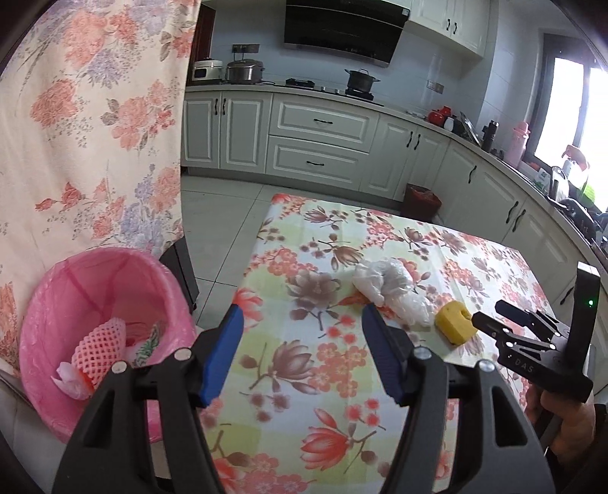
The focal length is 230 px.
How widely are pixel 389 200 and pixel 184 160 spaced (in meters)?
1.751

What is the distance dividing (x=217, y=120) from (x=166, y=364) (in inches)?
71.84

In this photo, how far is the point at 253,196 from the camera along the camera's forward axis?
1671 millimetres

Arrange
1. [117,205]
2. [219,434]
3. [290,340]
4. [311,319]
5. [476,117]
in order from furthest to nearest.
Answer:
[476,117], [117,205], [311,319], [290,340], [219,434]

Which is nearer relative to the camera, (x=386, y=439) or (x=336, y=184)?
(x=386, y=439)

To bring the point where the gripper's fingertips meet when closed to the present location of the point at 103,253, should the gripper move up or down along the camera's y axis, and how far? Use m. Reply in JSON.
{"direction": "up", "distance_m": 0.031}

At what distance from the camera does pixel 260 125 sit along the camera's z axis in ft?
4.904

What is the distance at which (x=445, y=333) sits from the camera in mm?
283

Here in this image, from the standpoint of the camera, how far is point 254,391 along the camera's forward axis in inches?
8.43

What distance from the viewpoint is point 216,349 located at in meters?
0.083

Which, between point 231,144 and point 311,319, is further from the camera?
point 231,144

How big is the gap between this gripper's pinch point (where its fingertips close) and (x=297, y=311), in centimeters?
17.6

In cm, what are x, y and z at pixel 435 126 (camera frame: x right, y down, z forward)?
(95.7, -89.7, 131.9)

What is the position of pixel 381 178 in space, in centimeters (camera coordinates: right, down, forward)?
(60.2, -55.6, 166.6)

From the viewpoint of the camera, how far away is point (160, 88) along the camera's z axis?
0.359m

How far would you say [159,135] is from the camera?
429 mm

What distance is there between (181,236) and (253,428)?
0.602 meters

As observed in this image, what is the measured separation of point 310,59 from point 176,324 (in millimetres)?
2177

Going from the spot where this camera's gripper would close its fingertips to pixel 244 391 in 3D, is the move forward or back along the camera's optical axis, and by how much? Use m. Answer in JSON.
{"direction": "forward", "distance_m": 0.082}

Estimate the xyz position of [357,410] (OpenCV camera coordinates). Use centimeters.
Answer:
(6.0, 17.7, 21.0)

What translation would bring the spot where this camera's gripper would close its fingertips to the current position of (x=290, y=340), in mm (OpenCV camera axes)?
(-14, 74, 137)

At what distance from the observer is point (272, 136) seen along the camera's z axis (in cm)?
154.4

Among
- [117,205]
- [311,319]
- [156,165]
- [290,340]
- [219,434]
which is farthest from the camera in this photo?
[156,165]

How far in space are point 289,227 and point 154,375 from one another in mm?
379

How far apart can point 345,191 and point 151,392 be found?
1.847 meters

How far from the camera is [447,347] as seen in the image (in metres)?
0.276

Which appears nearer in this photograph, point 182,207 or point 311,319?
point 311,319
